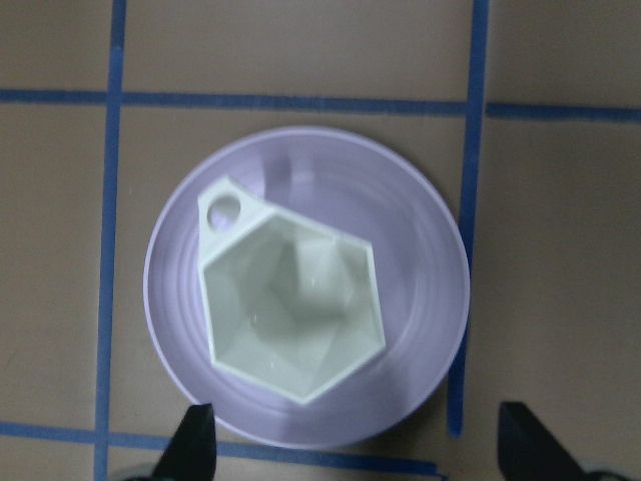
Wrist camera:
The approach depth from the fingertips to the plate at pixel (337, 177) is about 5.6 inches.
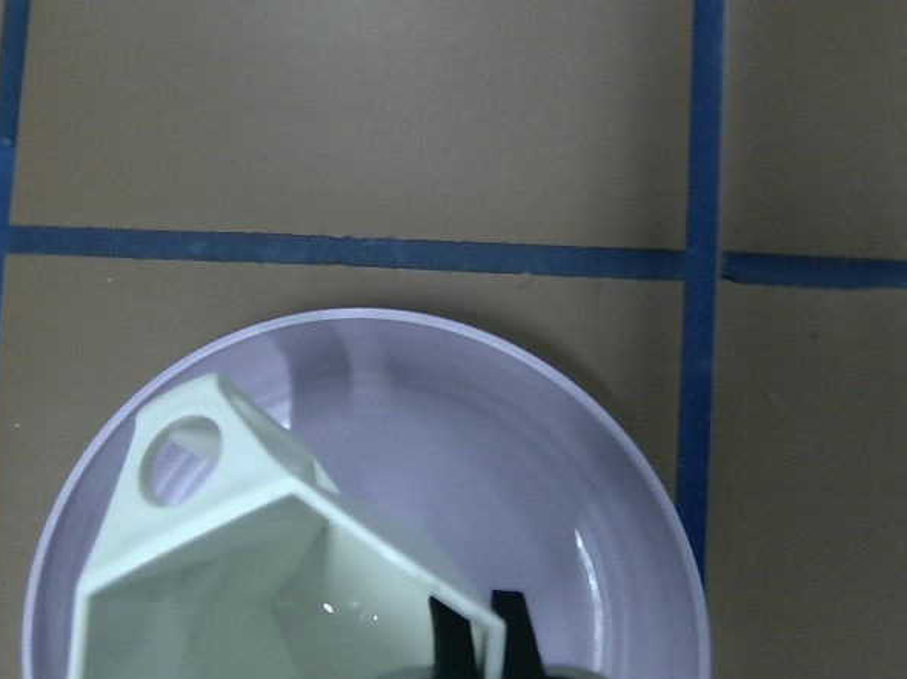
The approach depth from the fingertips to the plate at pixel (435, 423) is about 2.6 inches.
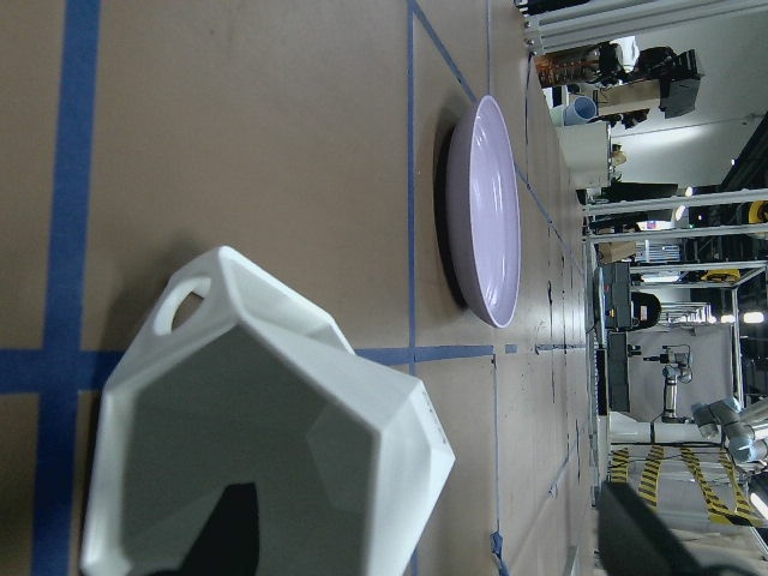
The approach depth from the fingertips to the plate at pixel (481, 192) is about 14.5 inches.
